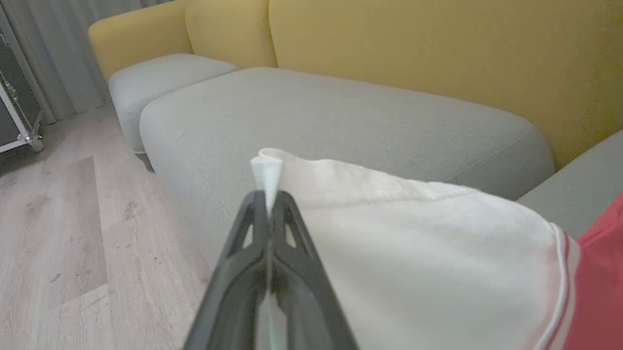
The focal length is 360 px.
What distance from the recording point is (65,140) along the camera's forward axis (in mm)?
2179

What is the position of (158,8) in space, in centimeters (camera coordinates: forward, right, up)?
(224.0, -101.3, 111.6)

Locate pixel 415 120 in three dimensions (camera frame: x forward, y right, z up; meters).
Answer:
(0.661, 0.183, 0.097)

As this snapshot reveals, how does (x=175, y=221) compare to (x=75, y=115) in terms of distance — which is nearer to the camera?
(x=175, y=221)

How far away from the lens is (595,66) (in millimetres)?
609

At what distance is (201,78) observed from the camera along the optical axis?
143.5 centimetres

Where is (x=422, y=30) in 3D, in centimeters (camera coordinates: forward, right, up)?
(82.5, 24.6, 32.4)

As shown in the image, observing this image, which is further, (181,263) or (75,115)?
(75,115)

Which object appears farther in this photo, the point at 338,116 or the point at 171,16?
the point at 171,16

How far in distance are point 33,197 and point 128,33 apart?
123.3 centimetres

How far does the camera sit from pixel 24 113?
185.8 cm

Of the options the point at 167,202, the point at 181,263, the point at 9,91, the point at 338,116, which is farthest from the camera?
the point at 9,91

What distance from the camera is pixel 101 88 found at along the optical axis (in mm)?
2849

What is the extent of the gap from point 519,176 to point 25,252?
143.3 centimetres

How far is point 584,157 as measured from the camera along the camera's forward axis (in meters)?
0.51

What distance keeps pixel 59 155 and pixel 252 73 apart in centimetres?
148.8

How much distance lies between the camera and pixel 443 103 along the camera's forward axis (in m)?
0.73

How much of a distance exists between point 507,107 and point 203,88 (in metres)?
0.86

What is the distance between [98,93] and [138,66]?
1.16 meters

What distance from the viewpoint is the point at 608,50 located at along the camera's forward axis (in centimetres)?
59.4

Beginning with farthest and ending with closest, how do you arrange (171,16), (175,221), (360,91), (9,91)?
(171,16) > (9,91) > (175,221) > (360,91)

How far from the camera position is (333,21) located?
107.7 centimetres

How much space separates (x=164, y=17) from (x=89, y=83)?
1.12 m
